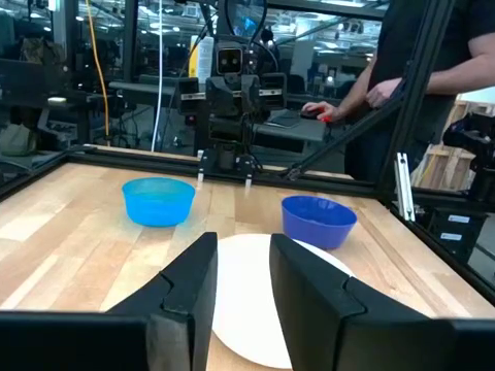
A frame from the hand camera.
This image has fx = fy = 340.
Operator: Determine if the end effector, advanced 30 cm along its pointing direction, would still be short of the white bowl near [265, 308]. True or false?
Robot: false
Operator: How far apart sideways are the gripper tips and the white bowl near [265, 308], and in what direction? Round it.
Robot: right 5 cm
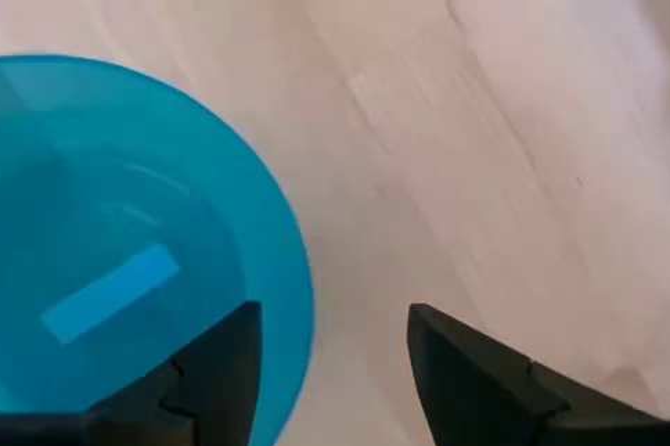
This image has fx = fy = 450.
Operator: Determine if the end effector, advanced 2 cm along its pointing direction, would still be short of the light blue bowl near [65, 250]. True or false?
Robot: true
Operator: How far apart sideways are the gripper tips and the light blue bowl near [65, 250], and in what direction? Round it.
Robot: left 9 cm
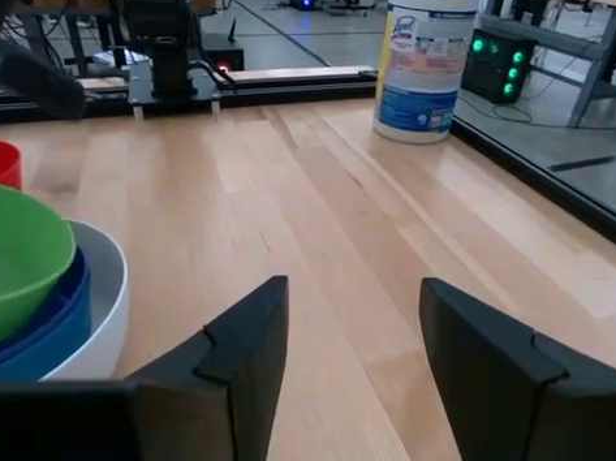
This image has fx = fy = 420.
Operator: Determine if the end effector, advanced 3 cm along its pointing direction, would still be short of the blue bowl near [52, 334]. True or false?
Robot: true
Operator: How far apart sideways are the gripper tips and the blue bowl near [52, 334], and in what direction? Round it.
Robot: left 14 cm
